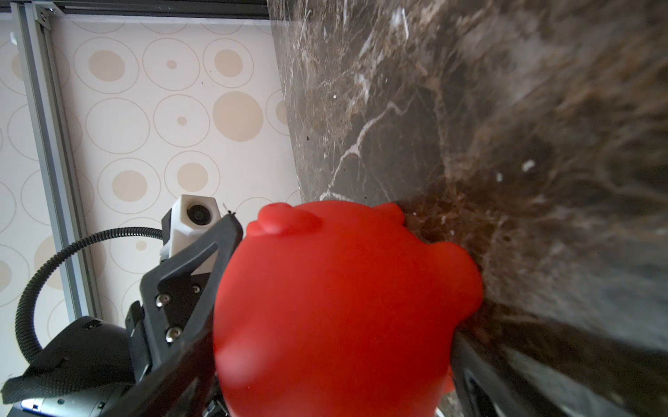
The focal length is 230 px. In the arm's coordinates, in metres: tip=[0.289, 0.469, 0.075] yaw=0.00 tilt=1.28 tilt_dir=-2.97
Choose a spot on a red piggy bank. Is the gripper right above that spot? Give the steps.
Red piggy bank: at (344, 301)
Going straight down, the gripper lands at: (451, 303)
Gap right in the picture ≈ 0.002 m
Gap up in the picture ≈ 0.027 m
Picture right, in the arm's axes = (cos(yaw), sin(yaw)) = (cos(0.00), sin(0.00)) = (1.000, 0.000)
Picture up, in the arm's axes = (-sin(yaw), cos(yaw)) = (0.000, 1.000)
Move = gap right · picture right + gap up · picture up = 0.002 · (1.000, 0.000) + 0.027 · (0.000, 1.000) = (0.002, 0.027) m
Target = tip + move = (0.289, 0.469) + (0.002, 0.027) = (0.291, 0.496) m
Distance to move = √(0.002² + 0.027²) = 0.027 m
Lined up (within 0.02 m)? 0.027 ≥ 0.02, so no
